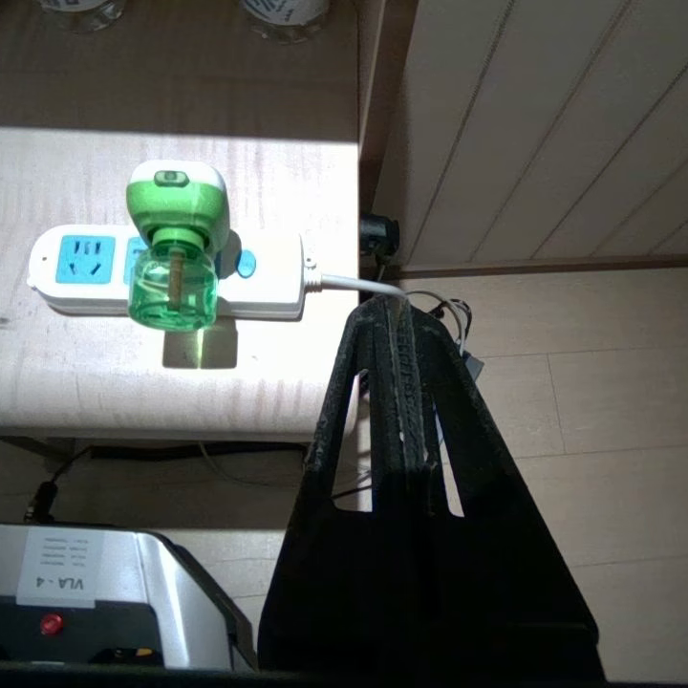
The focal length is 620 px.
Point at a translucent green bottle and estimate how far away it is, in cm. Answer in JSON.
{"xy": [174, 189], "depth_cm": 31.5}
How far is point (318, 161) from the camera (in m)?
0.44
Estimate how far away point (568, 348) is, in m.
1.21
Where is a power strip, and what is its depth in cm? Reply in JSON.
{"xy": [81, 261], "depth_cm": 38.0}
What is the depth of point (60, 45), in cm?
46.9
